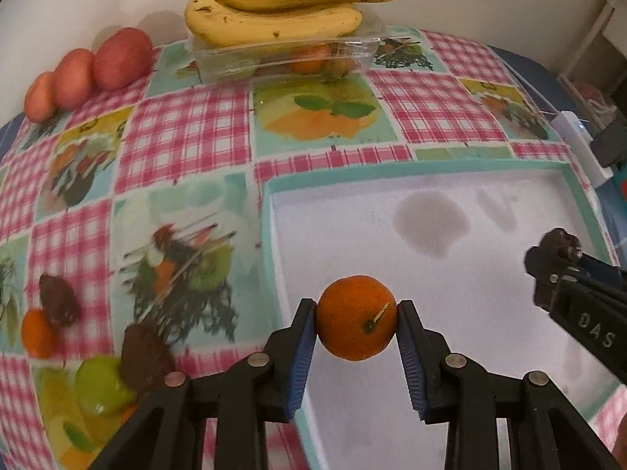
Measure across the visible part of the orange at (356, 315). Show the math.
Actual size ≈ 3.5 cm
Edges: (356, 275), (356, 360)
Apparent size = 360 - 275 = 85 px
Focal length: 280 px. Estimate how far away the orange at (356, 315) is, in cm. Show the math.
Depth = focal length * actual size / apparent size = 280 * 3.5 / 85 = 11.5 cm
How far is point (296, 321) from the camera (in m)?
0.10
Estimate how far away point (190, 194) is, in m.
0.18
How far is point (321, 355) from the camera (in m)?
0.15
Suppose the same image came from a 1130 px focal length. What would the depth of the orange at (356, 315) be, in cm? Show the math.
Depth = focal length * actual size / apparent size = 1130 * 3.5 / 85 = 46.5 cm
